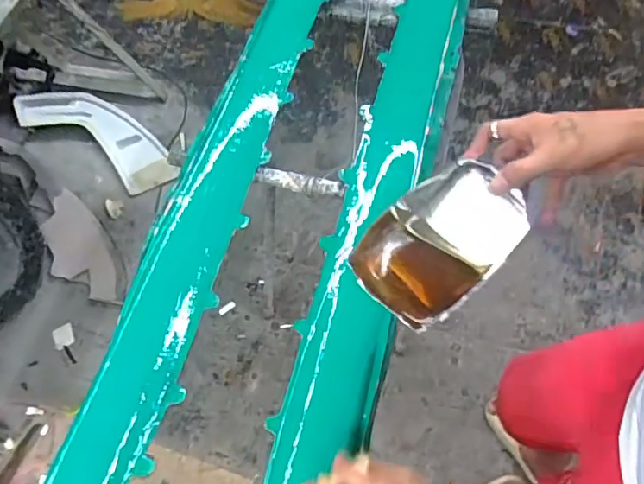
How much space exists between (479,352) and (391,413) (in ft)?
0.952

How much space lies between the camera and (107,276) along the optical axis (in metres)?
1.592

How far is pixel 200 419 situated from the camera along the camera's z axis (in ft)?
4.657

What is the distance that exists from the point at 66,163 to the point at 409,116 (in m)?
1.274

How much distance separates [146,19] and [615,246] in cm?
186.0

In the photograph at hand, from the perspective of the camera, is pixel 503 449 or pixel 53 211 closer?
pixel 503 449

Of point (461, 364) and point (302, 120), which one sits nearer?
point (461, 364)

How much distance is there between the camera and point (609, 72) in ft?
6.003

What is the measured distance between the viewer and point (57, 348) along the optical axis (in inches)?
60.43

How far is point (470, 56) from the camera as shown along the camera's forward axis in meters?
1.912

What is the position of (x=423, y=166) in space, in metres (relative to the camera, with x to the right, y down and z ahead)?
(0.160, -0.119, 0.825)

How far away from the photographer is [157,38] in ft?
6.714

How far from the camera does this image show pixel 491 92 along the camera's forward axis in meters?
1.834

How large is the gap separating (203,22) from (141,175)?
0.714 meters

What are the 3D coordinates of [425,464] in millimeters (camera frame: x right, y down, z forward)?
(260, 561, 1320)

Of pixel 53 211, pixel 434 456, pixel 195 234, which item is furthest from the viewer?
pixel 53 211

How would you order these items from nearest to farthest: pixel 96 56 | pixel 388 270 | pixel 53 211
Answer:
pixel 388 270, pixel 53 211, pixel 96 56

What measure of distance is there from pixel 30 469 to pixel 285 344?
0.731 meters

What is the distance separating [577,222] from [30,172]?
175.8 cm

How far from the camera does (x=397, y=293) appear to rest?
0.566 m

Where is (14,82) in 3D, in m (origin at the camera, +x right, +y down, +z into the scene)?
(-1.127, -0.583, 1.917)

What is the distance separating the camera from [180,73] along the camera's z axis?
1994 mm

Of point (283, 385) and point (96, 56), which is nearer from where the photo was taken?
point (283, 385)
